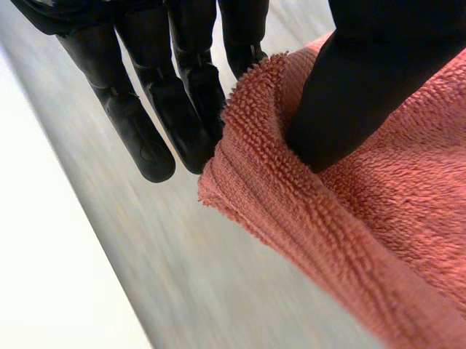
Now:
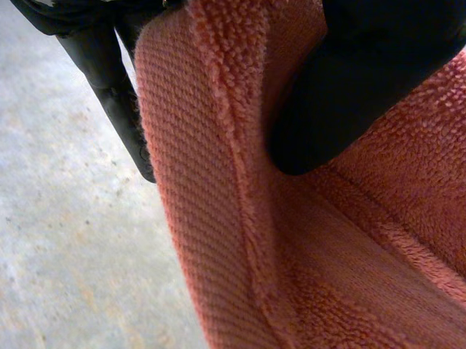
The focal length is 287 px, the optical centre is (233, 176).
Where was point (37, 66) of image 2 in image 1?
out of view
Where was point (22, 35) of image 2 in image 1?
out of view
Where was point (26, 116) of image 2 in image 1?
out of view
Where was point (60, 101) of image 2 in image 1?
out of view
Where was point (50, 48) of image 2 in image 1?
out of view
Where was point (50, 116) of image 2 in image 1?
out of view
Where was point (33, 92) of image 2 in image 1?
out of view
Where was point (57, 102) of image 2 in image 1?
out of view
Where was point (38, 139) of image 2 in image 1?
out of view
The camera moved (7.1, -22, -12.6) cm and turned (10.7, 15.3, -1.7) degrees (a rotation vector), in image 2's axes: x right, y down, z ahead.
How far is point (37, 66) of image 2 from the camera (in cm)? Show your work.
Match in image 1: out of view, so can't triangulate
Depth by eye ≈ 84.1 cm
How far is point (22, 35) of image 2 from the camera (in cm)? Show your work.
Match in image 1: out of view, so can't triangulate
Depth by eye ≈ 86.9 cm
